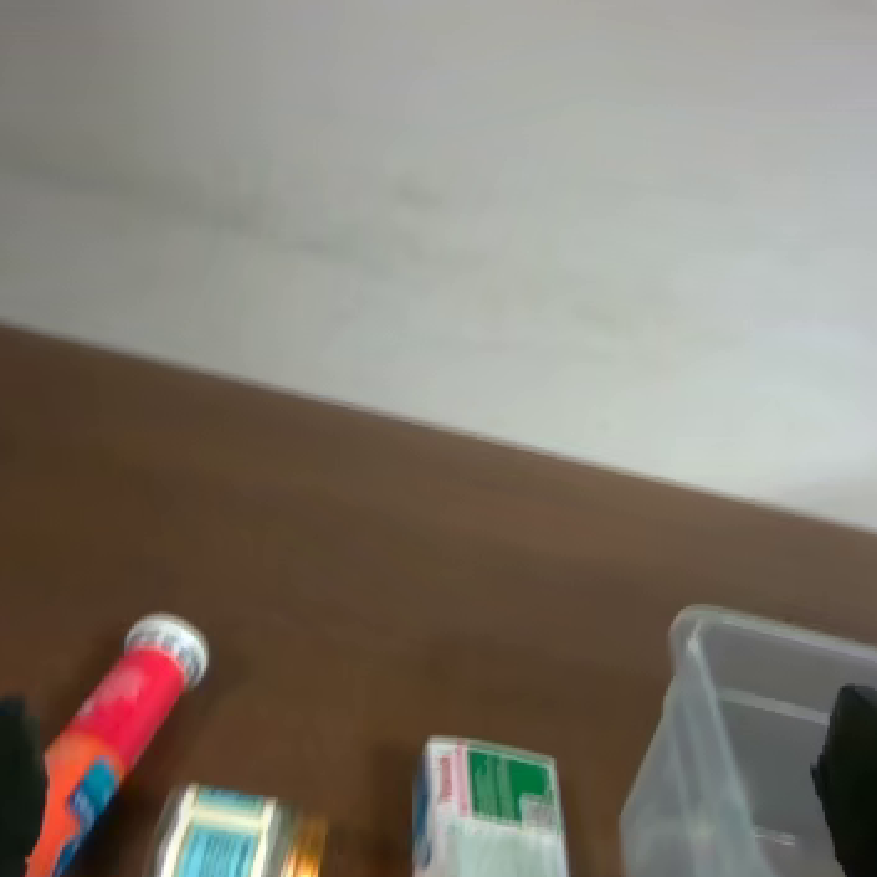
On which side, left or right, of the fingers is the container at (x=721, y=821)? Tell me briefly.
That's right.
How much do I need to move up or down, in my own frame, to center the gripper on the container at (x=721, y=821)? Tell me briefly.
A correction of 118 mm down.
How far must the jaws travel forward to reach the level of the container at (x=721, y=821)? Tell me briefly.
Still 84 mm.
